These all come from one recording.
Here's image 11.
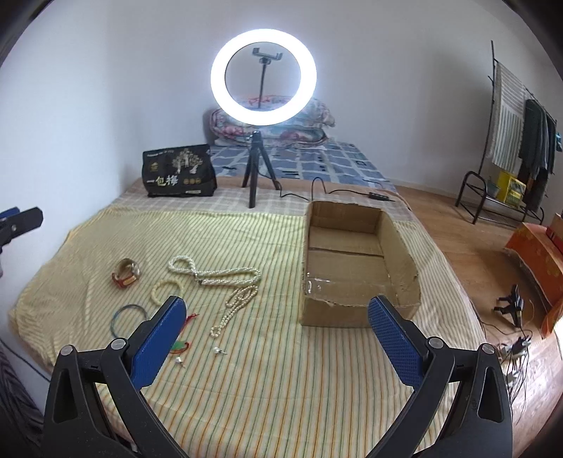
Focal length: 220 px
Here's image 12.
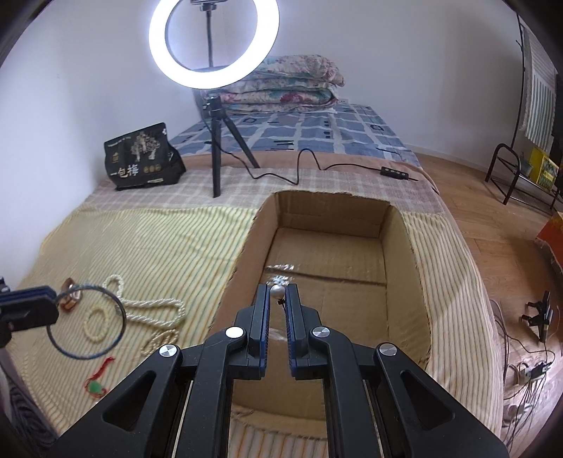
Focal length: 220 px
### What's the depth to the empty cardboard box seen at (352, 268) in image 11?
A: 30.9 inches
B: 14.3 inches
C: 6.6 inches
B

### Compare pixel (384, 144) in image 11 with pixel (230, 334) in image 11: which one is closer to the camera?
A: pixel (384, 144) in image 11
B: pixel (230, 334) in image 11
B

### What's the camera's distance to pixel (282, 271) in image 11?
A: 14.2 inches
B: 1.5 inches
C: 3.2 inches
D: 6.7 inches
A

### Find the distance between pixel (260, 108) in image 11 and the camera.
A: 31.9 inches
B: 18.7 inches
B

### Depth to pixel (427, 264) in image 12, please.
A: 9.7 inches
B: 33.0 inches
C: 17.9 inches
A

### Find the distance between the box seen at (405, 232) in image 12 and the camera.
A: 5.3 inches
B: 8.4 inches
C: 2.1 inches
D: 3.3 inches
B

